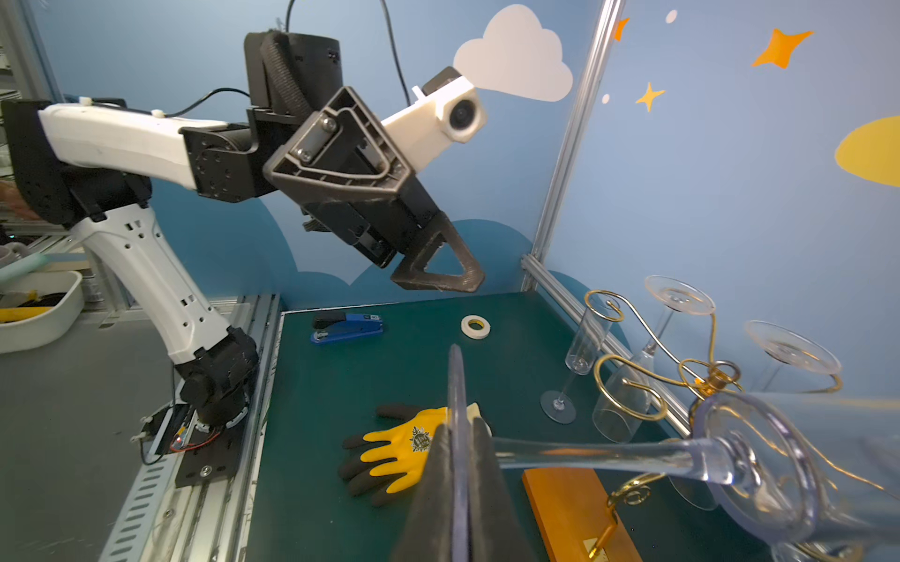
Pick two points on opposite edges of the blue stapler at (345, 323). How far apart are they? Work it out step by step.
True size ≈ 14.3 cm
Opposite edges: (314, 329), (380, 318)
Apparent size = √((380 − 314)² + (329 − 318)²) = 67 px
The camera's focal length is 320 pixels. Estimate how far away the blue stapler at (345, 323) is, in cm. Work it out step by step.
Depth = focal length × true size ÷ apparent size = 320 × 14.3 ÷ 67 = 68.3 cm
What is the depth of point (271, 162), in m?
0.173
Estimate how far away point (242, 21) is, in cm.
54.8
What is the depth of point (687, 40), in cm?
58.3
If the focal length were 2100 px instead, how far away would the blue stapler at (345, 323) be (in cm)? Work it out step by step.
Depth = focal length × true size ÷ apparent size = 2100 × 14.3 ÷ 67 = 448.2 cm
